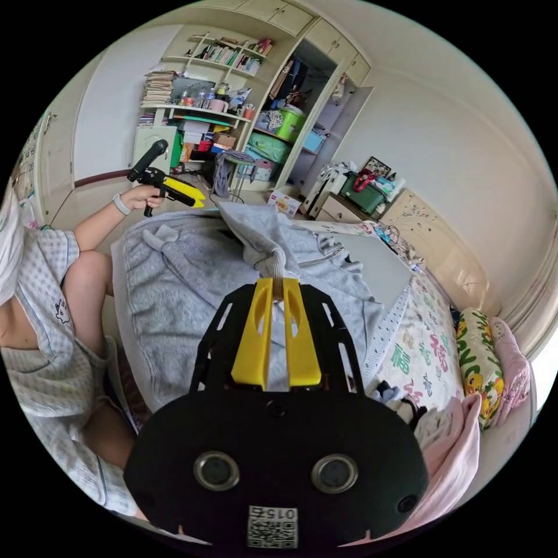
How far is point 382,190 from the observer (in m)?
1.46

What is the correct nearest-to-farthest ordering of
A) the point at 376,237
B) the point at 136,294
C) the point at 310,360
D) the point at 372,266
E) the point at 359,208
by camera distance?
the point at 310,360
the point at 136,294
the point at 372,266
the point at 376,237
the point at 359,208

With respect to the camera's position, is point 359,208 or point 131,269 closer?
point 131,269

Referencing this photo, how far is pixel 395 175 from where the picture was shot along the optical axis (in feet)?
4.76

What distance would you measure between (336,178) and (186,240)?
194.1cm

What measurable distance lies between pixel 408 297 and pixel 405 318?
9.07 inches

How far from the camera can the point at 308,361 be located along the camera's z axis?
64 millimetres

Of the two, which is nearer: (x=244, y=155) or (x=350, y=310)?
(x=350, y=310)

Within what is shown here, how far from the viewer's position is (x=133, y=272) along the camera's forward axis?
9.34 inches

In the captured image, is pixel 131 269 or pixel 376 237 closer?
pixel 131 269

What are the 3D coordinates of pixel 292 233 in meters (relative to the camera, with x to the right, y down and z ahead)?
(0.052, -0.173, 0.562)

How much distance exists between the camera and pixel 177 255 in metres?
0.27

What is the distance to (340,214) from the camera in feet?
5.39

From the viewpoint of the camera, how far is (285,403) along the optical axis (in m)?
0.05

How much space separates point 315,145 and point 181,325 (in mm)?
2843

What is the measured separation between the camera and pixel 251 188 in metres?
2.03

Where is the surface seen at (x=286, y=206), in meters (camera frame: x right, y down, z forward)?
(0.111, -0.944, 1.906)

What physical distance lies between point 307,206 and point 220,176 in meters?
1.15

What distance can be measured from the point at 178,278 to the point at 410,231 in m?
2.24

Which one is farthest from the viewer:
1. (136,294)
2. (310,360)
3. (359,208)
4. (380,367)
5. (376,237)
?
(359,208)

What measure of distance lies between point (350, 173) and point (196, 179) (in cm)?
192.4

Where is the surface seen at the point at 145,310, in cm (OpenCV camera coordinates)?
(-21.7, 4.5, 21.8)

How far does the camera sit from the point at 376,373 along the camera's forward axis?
1.080 ft
